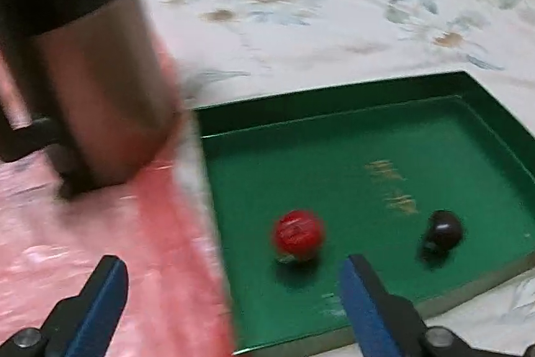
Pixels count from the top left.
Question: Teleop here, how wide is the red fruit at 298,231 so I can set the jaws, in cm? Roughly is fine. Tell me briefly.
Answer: Around 3 cm across.

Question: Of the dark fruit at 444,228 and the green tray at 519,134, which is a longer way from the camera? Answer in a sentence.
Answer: The green tray is more distant.

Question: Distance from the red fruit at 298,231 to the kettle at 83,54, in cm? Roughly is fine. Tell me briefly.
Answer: approx 19 cm

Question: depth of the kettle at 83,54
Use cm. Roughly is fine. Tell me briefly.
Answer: 25 cm from the camera.

